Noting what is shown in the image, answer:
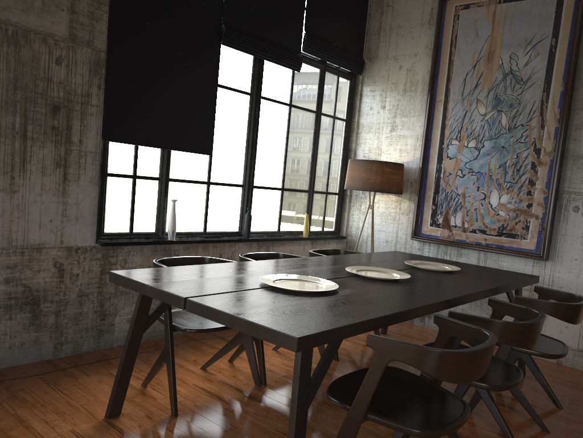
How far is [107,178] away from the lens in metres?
4.57

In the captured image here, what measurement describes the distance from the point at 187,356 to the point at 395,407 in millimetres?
2573

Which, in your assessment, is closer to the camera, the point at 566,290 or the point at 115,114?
the point at 115,114

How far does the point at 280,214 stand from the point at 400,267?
6.99 feet

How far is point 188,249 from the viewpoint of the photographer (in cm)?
523

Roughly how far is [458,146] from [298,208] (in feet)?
6.98

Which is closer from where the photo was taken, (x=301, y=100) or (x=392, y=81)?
(x=301, y=100)

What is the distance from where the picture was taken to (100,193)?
4.49 m

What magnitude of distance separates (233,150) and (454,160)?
8.92ft

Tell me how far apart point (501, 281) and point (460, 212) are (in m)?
1.91

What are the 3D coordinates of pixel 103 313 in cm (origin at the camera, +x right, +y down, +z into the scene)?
(-171, 72, 461)

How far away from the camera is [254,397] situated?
3926 mm

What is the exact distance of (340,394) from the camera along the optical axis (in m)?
2.64

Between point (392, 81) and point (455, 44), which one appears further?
point (392, 81)

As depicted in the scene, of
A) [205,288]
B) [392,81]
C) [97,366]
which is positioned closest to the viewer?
[205,288]

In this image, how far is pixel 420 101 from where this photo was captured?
656cm

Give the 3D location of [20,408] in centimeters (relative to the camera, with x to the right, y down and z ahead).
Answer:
(-182, 116, 339)

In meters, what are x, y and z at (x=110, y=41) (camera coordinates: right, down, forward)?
(-1.55, -1.65, 4.32)

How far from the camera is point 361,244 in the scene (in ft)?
23.6

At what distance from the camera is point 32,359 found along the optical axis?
13.7 ft

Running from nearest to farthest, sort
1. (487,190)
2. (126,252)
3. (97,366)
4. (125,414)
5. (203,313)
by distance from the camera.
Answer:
(203,313)
(125,414)
(97,366)
(126,252)
(487,190)

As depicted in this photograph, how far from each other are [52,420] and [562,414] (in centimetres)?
389

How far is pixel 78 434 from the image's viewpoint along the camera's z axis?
3139 millimetres
